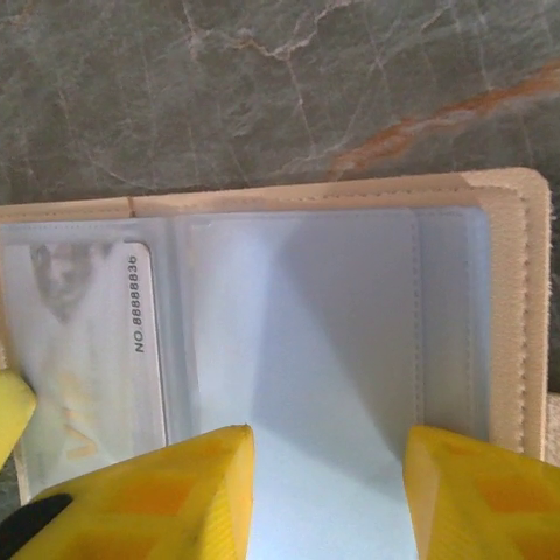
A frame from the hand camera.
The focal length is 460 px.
| the pale blue credit card at <83, 362> offset from gripper (L/R) | 6.9 centimeters to the left |
| the pale blue credit card at <83, 362> ahead of fingertips along the approach axis | 3.4 centimeters |
